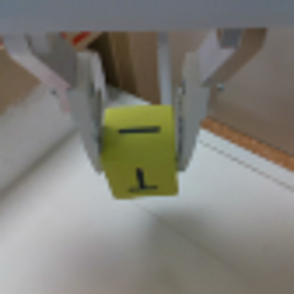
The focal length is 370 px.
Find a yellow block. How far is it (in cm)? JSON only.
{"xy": [138, 155], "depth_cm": 20.7}
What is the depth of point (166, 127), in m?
0.201
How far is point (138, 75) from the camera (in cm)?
35.9
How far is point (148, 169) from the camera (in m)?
0.219
